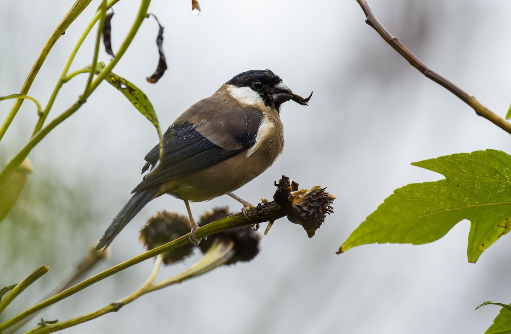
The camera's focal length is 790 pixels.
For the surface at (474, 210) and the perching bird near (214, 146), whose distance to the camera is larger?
perching bird near (214, 146)
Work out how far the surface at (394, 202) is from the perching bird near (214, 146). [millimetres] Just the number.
218
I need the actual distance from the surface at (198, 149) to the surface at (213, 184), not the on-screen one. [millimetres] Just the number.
28
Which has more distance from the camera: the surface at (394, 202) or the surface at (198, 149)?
surface at (198, 149)
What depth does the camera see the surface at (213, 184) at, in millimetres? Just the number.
433
